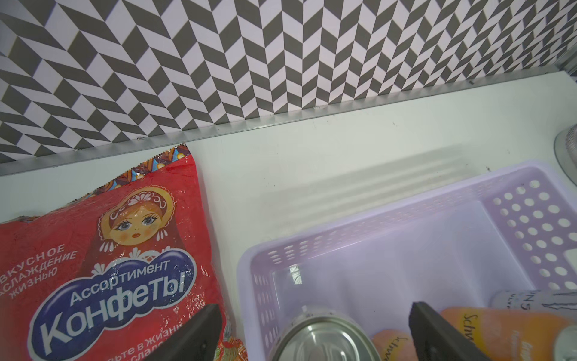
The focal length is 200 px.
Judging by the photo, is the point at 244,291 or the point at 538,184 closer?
the point at 244,291

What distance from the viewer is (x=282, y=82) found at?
30.0cm

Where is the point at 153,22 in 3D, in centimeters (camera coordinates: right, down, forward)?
(-15.4, -16.1, 20.5)

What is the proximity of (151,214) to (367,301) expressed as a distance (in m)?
0.257

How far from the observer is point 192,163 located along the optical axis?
0.865 ft

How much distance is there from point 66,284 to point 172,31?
0.815 feet

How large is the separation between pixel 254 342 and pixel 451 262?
0.830ft

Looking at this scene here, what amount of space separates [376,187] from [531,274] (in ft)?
0.705

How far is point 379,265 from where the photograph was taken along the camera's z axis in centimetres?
25.4

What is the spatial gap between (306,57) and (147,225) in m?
0.275

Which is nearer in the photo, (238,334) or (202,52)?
(238,334)

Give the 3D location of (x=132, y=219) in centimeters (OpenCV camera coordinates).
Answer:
(-18.0, 2.6, 21.1)

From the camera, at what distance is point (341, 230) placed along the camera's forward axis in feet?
0.658

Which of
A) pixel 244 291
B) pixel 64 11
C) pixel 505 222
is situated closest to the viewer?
pixel 244 291

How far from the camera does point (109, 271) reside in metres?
0.187

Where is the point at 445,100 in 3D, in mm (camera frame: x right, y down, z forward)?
(273, -170, 395)

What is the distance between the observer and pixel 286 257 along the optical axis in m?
0.217

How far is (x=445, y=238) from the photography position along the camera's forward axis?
273 millimetres

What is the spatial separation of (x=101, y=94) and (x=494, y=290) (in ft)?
1.748

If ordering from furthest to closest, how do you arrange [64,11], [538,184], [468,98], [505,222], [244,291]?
1. [468,98]
2. [505,222]
3. [538,184]
4. [64,11]
5. [244,291]

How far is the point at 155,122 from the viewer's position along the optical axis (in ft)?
0.970

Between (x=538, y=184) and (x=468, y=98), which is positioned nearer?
(x=538, y=184)

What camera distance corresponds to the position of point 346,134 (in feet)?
1.137
